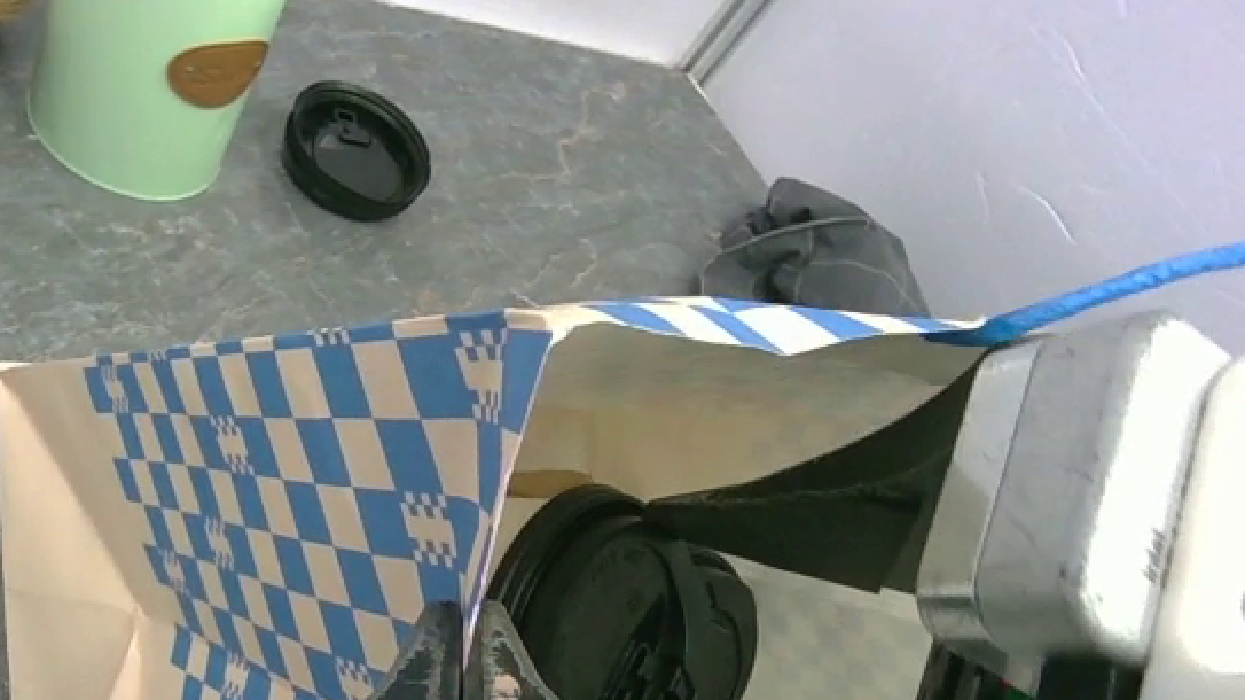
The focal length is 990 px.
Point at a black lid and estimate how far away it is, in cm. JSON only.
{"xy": [356, 145], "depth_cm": 62.1}
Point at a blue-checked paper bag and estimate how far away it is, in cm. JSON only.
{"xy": [255, 483], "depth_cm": 18.7}
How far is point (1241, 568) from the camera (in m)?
0.101
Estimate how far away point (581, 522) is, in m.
0.260
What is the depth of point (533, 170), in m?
0.748
